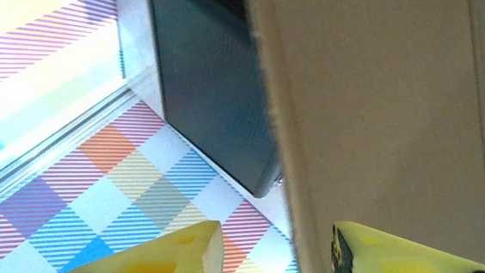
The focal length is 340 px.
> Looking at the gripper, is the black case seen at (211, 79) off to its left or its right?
left
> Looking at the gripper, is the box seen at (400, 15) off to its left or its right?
right
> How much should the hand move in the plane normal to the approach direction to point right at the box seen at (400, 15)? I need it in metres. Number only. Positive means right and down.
0.062, -0.041
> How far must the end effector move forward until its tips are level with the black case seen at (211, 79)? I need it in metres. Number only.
0.267
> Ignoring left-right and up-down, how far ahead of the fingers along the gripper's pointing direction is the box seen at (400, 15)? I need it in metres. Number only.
0.104
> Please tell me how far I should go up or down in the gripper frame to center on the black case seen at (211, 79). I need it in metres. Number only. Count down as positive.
0.056
